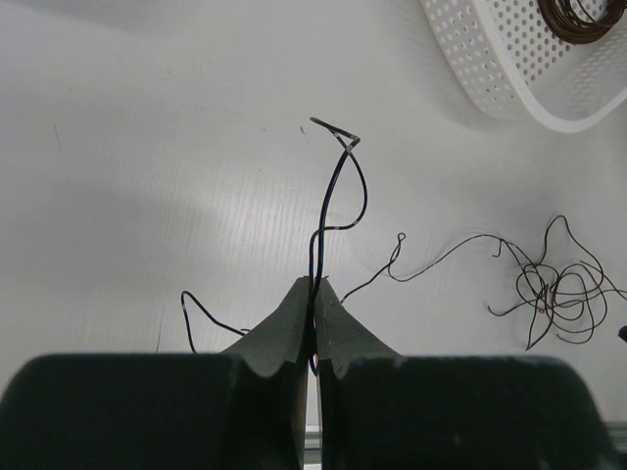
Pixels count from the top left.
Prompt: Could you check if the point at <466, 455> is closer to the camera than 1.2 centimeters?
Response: No

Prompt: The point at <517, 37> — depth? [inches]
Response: 15.6

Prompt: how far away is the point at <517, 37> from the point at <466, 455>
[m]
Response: 0.477

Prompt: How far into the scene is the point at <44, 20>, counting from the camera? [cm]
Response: 26.4

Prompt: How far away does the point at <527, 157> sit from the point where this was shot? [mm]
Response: 424

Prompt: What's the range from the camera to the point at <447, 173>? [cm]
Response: 39.1

